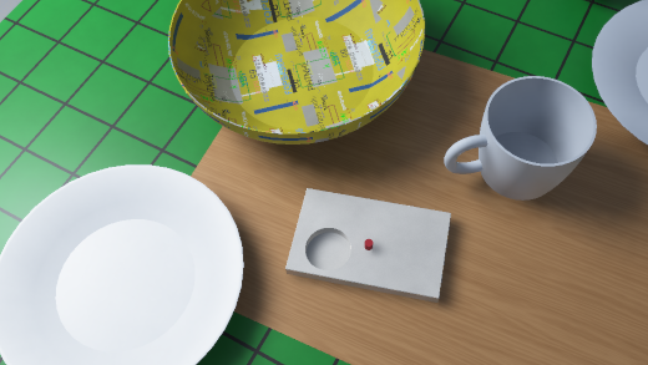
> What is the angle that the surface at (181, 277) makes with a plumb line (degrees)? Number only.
90
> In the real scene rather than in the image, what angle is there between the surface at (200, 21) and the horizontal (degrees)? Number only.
57
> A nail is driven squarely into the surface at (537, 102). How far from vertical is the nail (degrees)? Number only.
85
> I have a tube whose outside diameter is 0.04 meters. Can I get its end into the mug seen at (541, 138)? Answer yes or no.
Yes.
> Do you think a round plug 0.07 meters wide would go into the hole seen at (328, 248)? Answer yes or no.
No.
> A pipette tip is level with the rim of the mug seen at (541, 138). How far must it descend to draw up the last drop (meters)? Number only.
0.07
